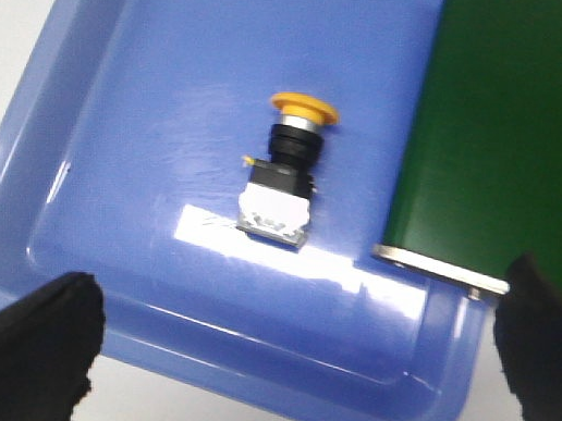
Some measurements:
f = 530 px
camera range to the spot at (436,187)	23.3 centimetres.
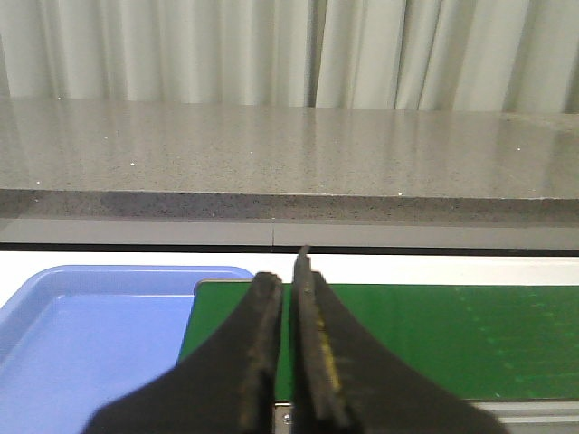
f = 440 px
camera range to the spot at (346,178)	67.8 centimetres.
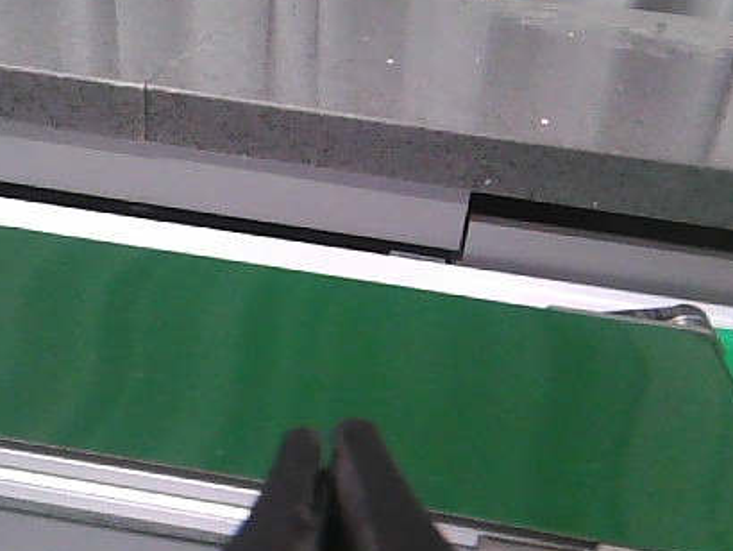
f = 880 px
camera range to the spot at (551,319)	40.2 centimetres.
